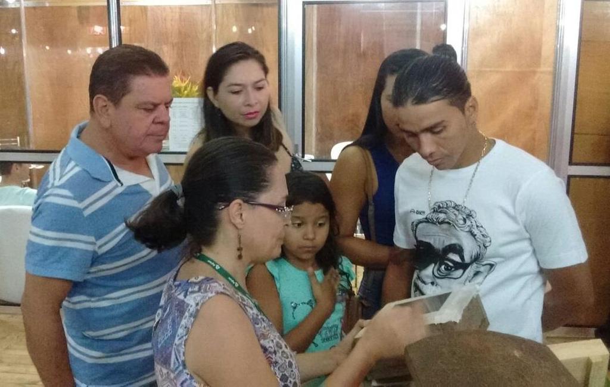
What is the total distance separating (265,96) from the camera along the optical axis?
5.66 ft

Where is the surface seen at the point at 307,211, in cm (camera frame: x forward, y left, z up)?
(157, -1, -5)

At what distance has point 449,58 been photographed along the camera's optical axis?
4.06 feet

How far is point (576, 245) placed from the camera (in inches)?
43.6

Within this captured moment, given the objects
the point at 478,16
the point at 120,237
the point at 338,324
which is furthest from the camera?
the point at 478,16

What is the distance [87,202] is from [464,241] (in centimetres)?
83

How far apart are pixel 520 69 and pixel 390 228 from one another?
2.18 meters

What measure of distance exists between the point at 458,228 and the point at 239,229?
0.50 meters

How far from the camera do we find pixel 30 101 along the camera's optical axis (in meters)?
3.92

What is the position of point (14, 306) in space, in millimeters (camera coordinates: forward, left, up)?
(3988, 2148, -837)

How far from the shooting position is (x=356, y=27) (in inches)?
135

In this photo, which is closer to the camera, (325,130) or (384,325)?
(384,325)

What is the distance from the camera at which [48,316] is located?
117 centimetres

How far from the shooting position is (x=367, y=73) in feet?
11.4

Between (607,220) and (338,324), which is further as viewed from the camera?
(607,220)

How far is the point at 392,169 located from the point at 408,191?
29 centimetres

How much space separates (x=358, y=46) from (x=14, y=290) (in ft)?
9.29

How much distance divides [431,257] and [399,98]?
379 millimetres

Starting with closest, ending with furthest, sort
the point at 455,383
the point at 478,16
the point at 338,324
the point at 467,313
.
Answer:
the point at 455,383, the point at 467,313, the point at 338,324, the point at 478,16

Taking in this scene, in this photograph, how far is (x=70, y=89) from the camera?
3877mm

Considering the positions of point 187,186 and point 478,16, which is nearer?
point 187,186

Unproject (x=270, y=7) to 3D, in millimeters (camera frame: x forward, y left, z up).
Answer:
(3471, 220, 1196)

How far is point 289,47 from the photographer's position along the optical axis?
3430 mm
